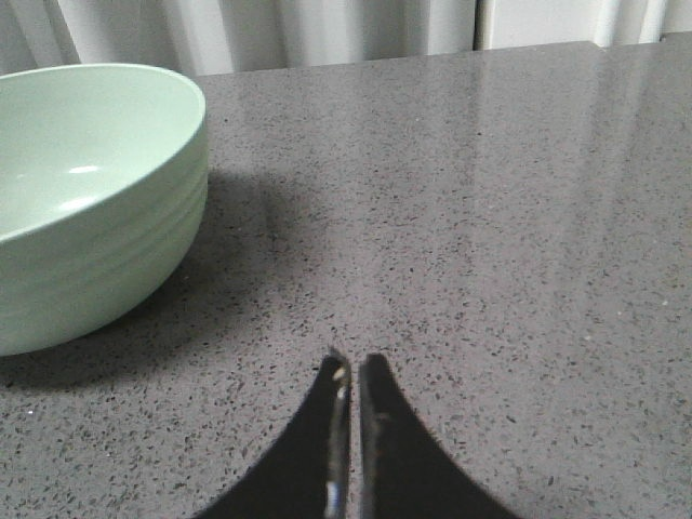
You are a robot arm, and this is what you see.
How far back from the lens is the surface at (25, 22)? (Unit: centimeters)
About 58.8 centimeters.
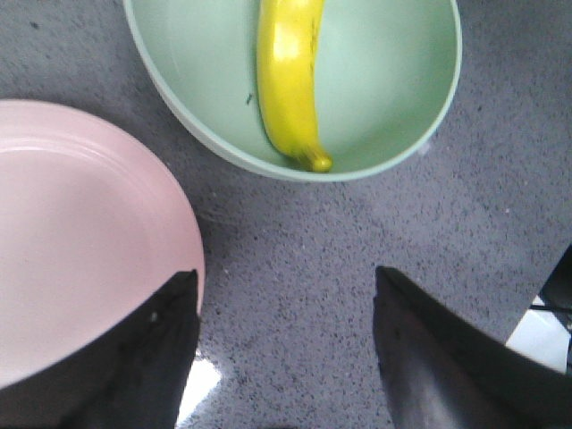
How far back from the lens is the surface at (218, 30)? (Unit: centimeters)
About 30.3 centimeters.
